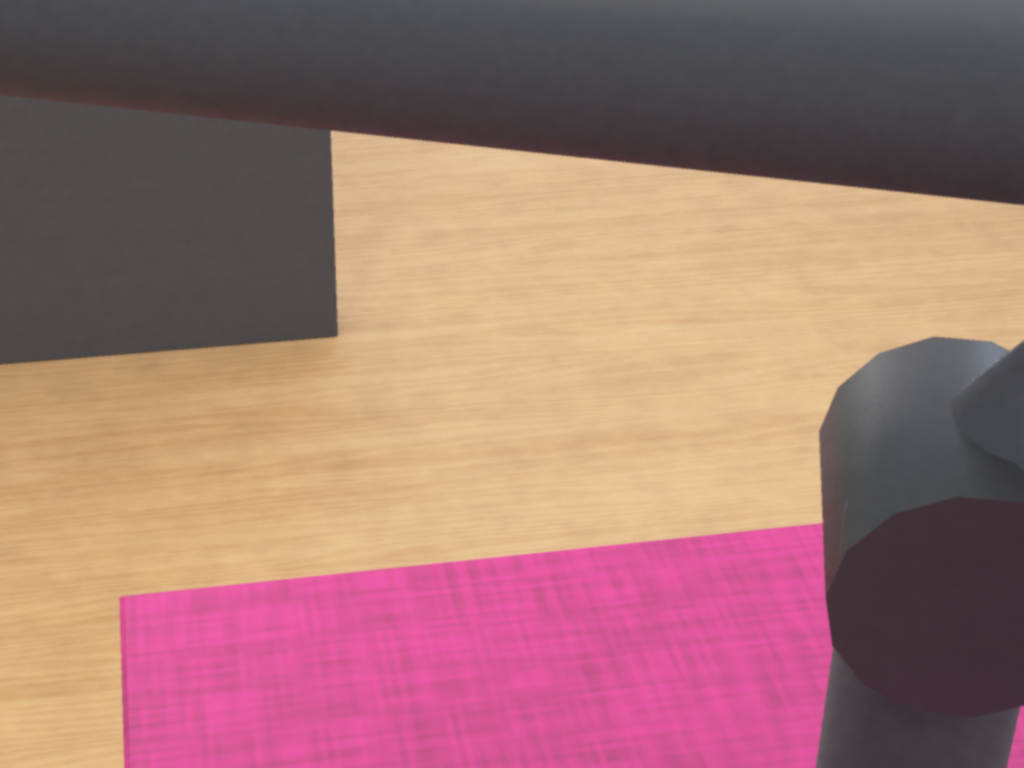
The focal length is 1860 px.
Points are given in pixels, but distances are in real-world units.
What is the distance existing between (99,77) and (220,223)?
2.00 m

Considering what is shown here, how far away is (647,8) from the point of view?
0.36m

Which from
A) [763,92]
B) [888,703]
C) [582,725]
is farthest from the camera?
[582,725]

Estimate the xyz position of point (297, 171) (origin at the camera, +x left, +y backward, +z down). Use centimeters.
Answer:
(27.3, -237.3, -27.0)

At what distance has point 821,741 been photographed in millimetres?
413

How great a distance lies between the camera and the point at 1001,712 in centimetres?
38.5

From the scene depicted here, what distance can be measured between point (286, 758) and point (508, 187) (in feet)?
7.84

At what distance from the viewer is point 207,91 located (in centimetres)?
40.7

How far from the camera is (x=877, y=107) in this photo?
0.34 meters

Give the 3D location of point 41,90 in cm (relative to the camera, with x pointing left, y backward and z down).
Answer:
(10.9, -43.1, -6.8)

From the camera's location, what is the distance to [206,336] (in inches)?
97.43

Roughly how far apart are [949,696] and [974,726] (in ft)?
0.07

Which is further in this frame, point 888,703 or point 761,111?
point 888,703

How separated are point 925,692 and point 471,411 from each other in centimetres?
200.8

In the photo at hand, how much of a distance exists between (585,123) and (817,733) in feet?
0.88

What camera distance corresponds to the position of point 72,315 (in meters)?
2.42

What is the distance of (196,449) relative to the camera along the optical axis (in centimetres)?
228.6

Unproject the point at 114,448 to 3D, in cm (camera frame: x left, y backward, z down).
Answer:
(48.7, -228.5, 7.9)

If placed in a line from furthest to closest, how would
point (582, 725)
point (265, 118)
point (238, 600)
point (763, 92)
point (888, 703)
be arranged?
point (238, 600) → point (582, 725) → point (265, 118) → point (888, 703) → point (763, 92)

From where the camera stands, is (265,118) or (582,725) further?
(582,725)

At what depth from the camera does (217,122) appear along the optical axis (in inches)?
91.21

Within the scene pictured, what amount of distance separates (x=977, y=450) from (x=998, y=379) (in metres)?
0.01

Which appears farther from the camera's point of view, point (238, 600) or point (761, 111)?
point (238, 600)
